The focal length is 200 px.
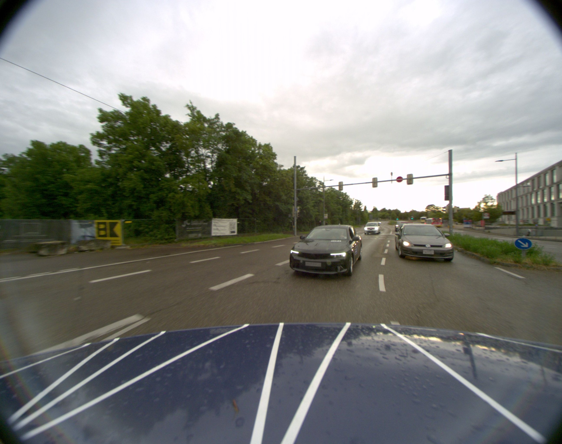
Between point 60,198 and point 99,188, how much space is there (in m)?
15.5

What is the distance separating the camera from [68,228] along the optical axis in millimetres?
13365

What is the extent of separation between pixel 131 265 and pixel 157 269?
1.84 metres

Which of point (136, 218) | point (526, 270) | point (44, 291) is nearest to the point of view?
point (44, 291)

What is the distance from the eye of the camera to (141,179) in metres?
14.1

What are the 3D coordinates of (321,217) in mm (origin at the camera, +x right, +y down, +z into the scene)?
(9025, -1517, 44873)

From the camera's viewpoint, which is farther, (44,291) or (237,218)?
(237,218)

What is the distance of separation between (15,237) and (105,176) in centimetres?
615

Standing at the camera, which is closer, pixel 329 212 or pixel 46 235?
pixel 46 235

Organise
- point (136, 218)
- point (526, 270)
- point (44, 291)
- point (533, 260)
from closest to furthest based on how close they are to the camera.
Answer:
point (44, 291), point (526, 270), point (533, 260), point (136, 218)

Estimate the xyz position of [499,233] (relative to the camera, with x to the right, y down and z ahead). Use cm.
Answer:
(3121, 133, 2831)

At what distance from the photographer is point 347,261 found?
5.78m

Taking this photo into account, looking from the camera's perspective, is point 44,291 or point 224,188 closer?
point 44,291

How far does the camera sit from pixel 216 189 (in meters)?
18.0

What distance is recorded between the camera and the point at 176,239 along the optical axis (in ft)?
51.3

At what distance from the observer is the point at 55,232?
1298cm

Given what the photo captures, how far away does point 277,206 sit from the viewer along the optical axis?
2822cm

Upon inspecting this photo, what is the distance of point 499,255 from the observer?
7507 millimetres

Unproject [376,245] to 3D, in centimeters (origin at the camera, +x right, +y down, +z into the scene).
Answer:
(722, 160, 1518)

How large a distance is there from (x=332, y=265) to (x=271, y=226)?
22198 millimetres

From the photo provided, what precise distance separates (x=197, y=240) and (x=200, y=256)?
769 centimetres

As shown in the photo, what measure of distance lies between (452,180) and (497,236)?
18938mm

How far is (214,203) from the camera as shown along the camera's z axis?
1850cm
